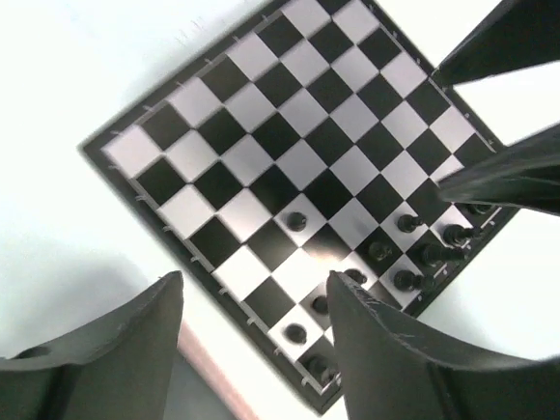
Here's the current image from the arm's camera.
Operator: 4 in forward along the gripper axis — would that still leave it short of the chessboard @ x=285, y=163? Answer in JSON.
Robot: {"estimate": true}
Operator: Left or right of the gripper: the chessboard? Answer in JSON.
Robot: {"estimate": "right"}
